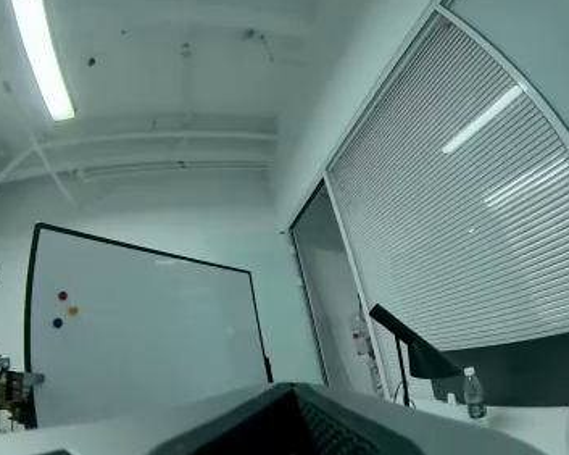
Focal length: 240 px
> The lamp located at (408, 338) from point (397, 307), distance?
About 0.657 metres.
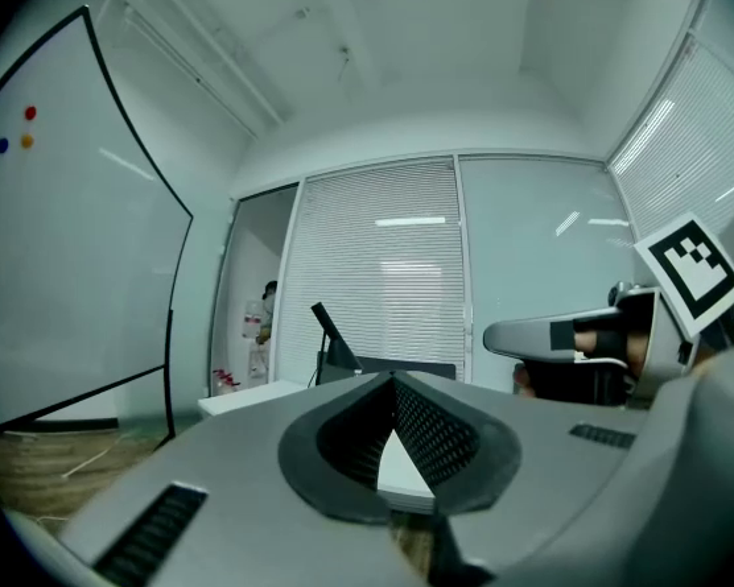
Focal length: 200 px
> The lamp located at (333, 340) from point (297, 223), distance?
About 1.126 metres.
